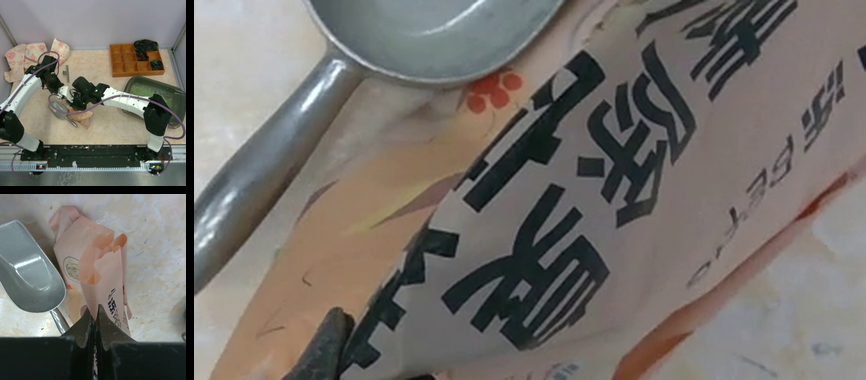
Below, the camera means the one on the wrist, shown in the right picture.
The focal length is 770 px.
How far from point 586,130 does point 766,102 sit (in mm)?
42

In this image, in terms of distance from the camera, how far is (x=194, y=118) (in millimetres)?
253

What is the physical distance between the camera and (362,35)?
0.24 m

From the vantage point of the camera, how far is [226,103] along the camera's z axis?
25.4 cm

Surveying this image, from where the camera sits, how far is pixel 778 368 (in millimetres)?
290

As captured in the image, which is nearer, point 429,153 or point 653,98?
point 653,98

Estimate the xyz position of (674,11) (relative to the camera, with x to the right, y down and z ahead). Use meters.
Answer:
(0.019, -0.024, 0.111)

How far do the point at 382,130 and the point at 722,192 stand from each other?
0.15 m

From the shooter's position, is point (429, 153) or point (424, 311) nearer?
point (424, 311)

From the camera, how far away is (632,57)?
0.11m

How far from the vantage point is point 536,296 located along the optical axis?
0.11m

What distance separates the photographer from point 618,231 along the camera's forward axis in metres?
0.12

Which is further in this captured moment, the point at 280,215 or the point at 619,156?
the point at 280,215

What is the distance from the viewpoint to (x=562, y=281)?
0.371 feet

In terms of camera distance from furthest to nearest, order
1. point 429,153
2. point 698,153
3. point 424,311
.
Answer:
1. point 429,153
2. point 698,153
3. point 424,311

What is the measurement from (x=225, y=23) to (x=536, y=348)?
0.19 m

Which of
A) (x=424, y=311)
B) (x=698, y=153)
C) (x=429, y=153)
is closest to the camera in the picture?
(x=424, y=311)

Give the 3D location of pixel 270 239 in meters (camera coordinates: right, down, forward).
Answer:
(-0.090, 0.017, 0.258)

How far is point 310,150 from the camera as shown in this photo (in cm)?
24.2

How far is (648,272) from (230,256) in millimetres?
155

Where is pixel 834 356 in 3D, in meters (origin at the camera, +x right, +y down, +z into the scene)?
(0.106, 0.059, 0.293)
